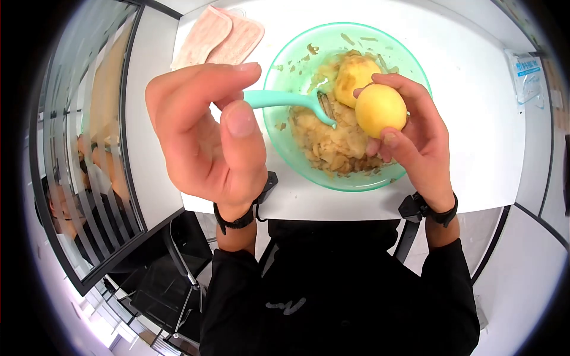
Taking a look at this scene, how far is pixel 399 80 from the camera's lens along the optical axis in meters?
0.126

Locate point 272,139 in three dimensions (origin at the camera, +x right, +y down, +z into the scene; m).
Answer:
(-0.034, -0.046, 0.227)

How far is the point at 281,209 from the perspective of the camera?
0.342 m

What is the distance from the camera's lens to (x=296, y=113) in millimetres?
276

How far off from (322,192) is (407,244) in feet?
1.079

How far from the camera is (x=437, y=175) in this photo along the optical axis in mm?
146

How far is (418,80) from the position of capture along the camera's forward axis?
0.186 metres

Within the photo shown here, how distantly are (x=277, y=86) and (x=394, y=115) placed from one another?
0.515 feet

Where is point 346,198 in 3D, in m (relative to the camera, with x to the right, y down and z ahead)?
(0.084, 0.040, 0.317)

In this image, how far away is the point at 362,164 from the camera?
0.817 feet

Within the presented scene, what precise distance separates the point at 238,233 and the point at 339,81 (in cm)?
29.3

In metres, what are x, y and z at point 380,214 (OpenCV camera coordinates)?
(0.157, 0.074, 0.323)

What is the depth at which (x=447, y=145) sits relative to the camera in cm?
14.0

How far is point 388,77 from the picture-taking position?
0.129 m

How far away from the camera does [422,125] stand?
0.488 ft
